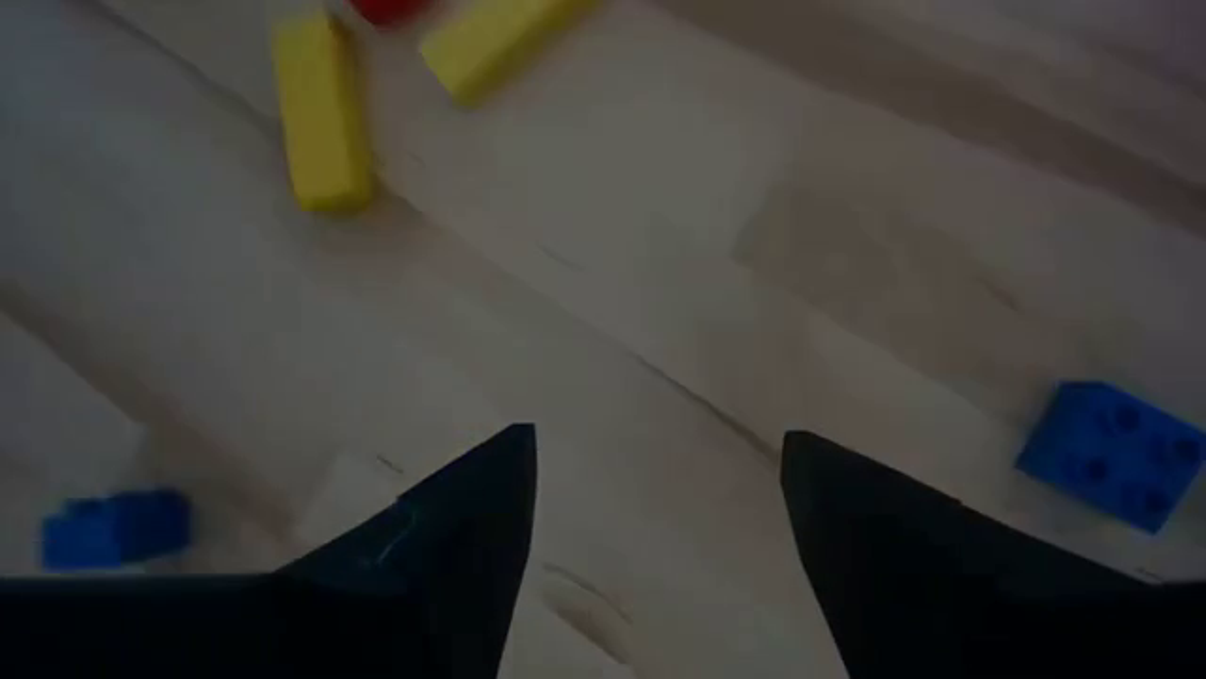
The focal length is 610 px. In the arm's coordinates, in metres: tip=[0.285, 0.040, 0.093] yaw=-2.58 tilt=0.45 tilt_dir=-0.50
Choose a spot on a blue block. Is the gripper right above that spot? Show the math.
Blue block: pixel (1114, 449)
Where the gripper would land: (710, 406)
Gap right in the image: about 0.114 m
Gap up in the image: about -0.009 m
Image right, in the arm's axes = (cos(yaw), sin(yaw)) = (cos(-2.58), sin(-2.58)) = (-0.846, -0.533)
Image up, in the arm's axes = (-sin(yaw), cos(yaw)) = (0.533, -0.846)
Move = gap right * image right + gap up * image up = 0.114 * (-0.846, -0.533) + (-0.009) * (0.533, -0.846) = (-0.101, -0.053) m
Target = tip + move = (0.285, 0.040) + (-0.101, -0.053) = (0.184, -0.013) m
Length of the move = sqrt((-0.101)^2 + (-0.053)^2) = 0.114 m
Lined up (within 0.02 m)? 0.114 >= 0.02, so no
